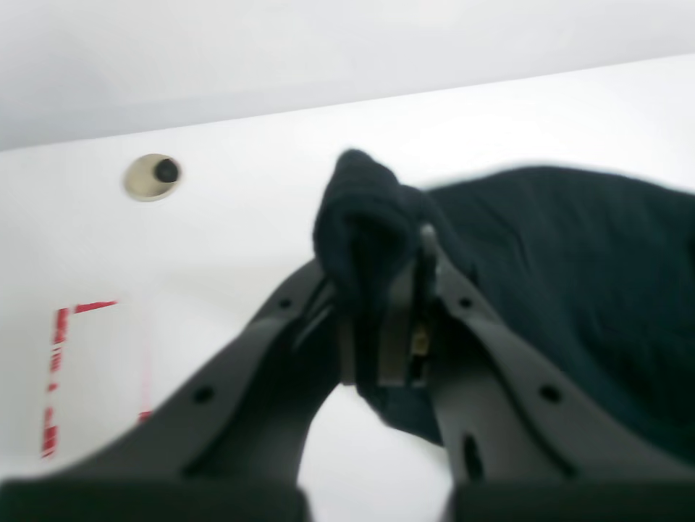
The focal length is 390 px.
Find the distance between the spot at (121,335) and the camera. (in inches) Format: JSON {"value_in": 15}
Does the spot at (559,125) appear closer to the camera than the spot at (464,365) in this picture? Format: JSON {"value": false}
From the camera, how far is the spot at (108,97)? (in inches) Format: JSON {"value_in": 19}
Quick one: depth of the spot at (439,36)? (in inches) Format: JSON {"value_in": 18}
Does the spot at (601,142) fall at a range of less than 27 inches from the camera? Format: JSON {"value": true}
Tell me the distance from the camera to the spot at (121,22). (in inches) Format: JSON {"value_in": 16}
How far are the spot at (601,142) and the spot at (121,22) from each other? (in inches) Format: JSON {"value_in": 21}
